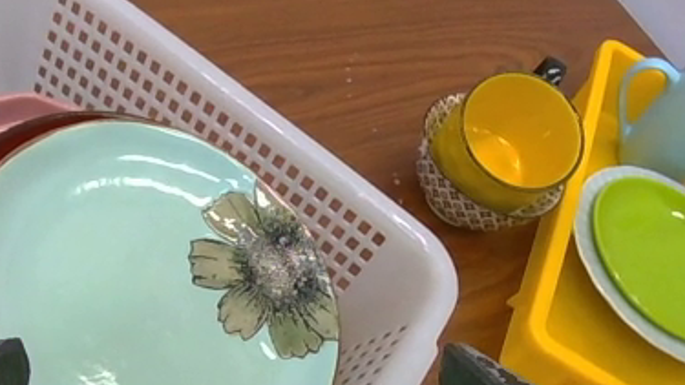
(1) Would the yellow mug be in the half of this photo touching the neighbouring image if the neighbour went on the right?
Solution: yes
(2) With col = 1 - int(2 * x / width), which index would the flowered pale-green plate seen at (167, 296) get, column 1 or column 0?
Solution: column 1
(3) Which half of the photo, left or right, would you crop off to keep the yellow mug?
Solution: left
